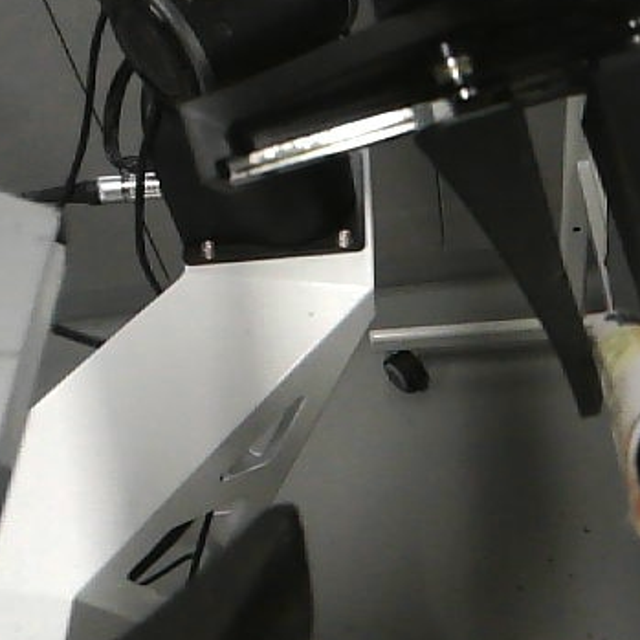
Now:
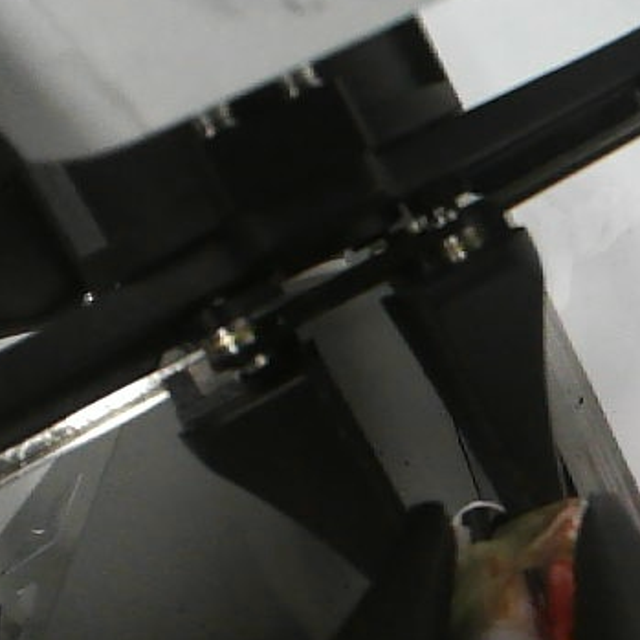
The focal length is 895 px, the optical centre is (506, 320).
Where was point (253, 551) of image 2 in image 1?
[425, 582]
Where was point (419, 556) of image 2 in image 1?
on the gripper
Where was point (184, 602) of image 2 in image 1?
[353, 618]
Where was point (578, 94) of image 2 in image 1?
moved
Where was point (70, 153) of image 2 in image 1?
moved
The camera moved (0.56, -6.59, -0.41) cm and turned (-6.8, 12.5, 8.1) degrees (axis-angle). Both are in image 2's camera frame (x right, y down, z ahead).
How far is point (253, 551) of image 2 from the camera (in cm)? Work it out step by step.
In image 1: (425, 582)
Lens distortion: small
Corrected for the turn = (425, 582) rotated by (6.8, -12.5, -8.1) degrees = (258, 501)
Disparity in y = 501 - 551 = -50 px
Pixels from centre = 501 - 320 = 181 px
Depth = (focal length * move down - pixels from centre * move ahead) / disparity = (895 * (-6.59) - 181 * (-0.41)) / (-50) = (-5898.05 - (-74.21)) / (-50) = -5823.84 / (-50) = 116.5 cm
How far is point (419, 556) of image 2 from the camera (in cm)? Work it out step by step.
In image 1: it moves with the camera, so can't triangulate
Depth by eye ~ 9.6 cm
